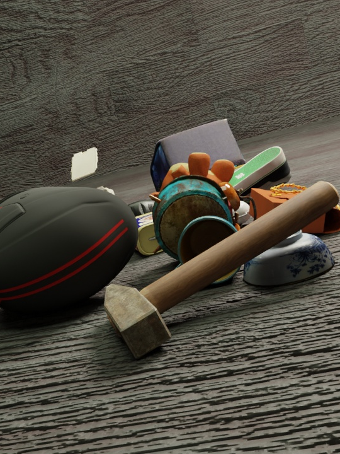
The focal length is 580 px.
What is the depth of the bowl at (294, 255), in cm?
70.7
